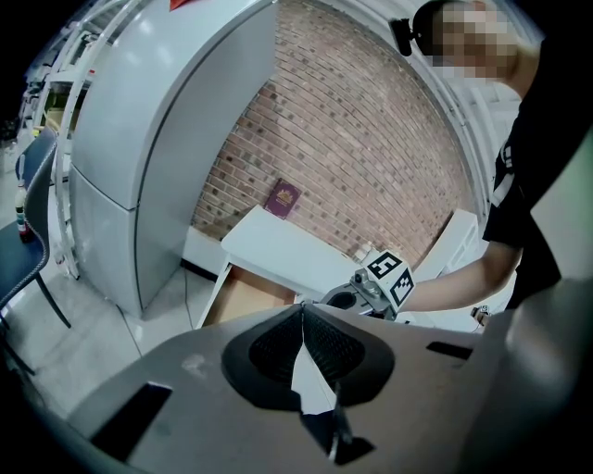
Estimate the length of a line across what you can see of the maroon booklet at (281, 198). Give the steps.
True size ≈ 15.5 cm
Opposite edges: (271, 192), (293, 205)
Size in the image = √((293 - 271)² + (205 - 192)²) = 26 px
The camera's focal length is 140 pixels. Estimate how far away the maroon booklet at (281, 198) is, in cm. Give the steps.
Depth = focal length · true size / size in the image = 140 · 15.5 / 26 = 83.5 cm
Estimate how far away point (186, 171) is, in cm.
47.2
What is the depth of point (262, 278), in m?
0.539
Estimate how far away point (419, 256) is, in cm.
132.8
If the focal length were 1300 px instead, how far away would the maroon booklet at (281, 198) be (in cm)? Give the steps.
Depth = focal length · true size / size in the image = 1300 · 15.5 / 26 = 775.0 cm
